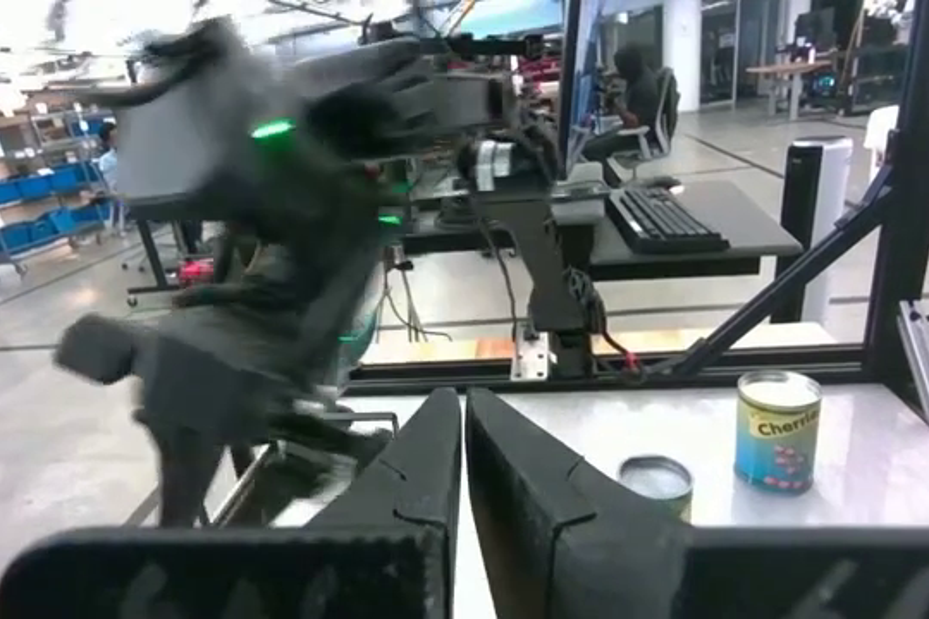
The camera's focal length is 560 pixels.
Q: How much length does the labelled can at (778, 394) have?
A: 0.113m
